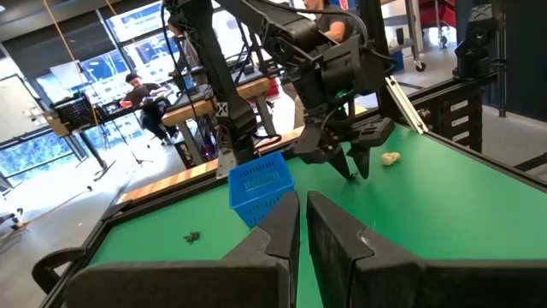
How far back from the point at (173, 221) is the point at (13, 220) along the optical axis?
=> 2.25 m.
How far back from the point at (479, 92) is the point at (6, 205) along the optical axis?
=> 2.44 m.
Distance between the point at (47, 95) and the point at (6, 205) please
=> 1.33 m.
